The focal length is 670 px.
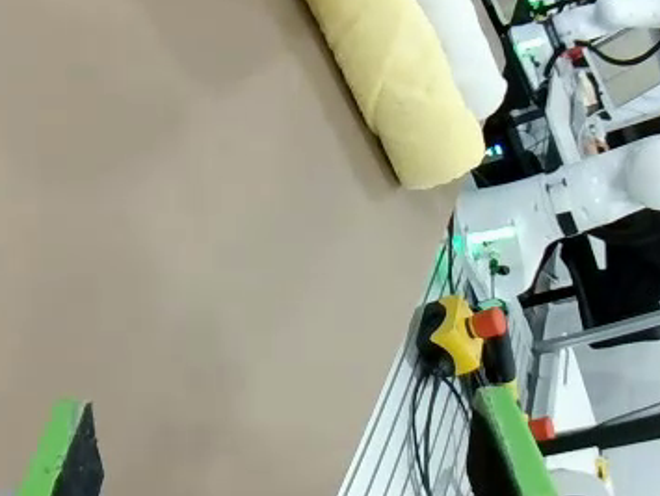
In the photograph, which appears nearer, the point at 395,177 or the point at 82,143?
the point at 82,143

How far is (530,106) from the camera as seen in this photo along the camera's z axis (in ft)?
6.56

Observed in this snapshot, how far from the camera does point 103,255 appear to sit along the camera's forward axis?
0.897 feet

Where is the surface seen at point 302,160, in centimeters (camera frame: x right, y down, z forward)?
(-1.8, -5.6, 43.4)

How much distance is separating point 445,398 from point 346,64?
1.710ft

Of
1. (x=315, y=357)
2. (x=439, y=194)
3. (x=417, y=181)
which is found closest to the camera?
(x=315, y=357)

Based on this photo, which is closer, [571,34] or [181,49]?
[181,49]

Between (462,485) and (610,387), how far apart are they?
228.6cm

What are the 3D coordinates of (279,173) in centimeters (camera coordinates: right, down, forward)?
(-3.0, -4.5, 40.7)

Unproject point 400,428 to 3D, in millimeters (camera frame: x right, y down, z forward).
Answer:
(83, 208, 759)

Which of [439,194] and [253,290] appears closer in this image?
[253,290]

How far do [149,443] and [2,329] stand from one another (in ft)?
0.27

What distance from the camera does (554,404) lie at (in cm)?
119.4

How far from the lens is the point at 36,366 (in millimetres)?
232

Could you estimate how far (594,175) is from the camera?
99.6 cm

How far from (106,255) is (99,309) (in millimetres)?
25

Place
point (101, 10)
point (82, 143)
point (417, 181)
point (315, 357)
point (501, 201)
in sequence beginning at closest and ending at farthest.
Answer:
point (82, 143) < point (101, 10) < point (315, 357) < point (417, 181) < point (501, 201)

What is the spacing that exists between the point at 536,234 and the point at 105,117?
2.856 ft

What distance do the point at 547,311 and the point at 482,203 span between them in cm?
247.6

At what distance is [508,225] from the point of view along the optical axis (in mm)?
1047

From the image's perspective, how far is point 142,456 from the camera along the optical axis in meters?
0.26

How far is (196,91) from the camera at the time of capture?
35.8 cm

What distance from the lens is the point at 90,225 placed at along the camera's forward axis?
0.891 ft
